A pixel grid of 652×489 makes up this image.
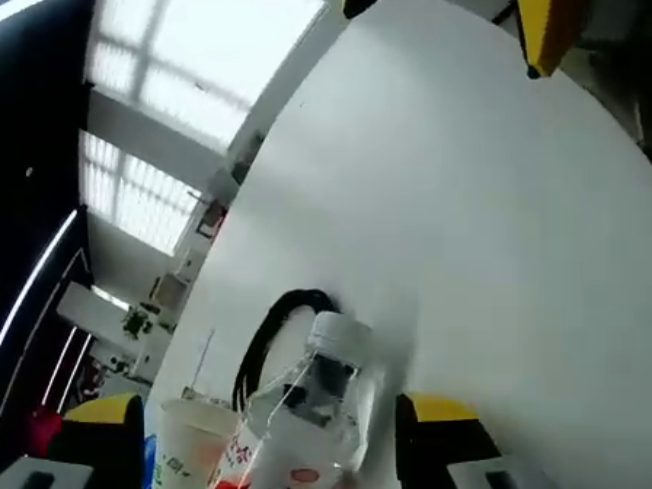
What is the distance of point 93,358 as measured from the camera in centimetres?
414.5

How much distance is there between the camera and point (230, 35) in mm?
1886

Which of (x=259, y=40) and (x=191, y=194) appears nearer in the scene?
(x=259, y=40)

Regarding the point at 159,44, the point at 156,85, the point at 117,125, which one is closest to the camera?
the point at 159,44

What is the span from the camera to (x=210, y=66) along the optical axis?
2115 millimetres

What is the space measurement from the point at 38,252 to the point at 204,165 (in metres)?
2.649

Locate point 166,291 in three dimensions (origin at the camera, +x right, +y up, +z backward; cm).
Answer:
(-169.5, -50.6, -296.1)

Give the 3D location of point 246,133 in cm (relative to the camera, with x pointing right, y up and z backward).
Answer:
(-70.3, 103.3, -264.6)

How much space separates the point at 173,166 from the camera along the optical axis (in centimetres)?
308.0

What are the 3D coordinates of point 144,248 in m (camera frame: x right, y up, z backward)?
(-3.038, -0.042, -4.566)

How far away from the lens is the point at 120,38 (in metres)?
1.837

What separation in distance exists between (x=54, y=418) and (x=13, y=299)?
5.648 feet

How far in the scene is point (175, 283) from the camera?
2.978 metres

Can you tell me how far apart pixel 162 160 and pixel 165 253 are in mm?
2109

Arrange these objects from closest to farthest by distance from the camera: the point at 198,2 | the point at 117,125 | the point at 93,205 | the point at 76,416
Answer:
the point at 76,416 → the point at 198,2 → the point at 117,125 → the point at 93,205

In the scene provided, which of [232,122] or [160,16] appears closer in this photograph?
[160,16]

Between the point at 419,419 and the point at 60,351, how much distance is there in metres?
6.311

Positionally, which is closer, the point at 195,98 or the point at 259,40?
the point at 259,40

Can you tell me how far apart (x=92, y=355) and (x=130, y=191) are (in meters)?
3.251

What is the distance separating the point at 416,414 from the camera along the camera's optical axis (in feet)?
0.291

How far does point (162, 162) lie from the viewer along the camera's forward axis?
303.8 cm

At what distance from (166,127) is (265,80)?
1.215 meters

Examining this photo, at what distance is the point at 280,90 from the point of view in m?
2.261
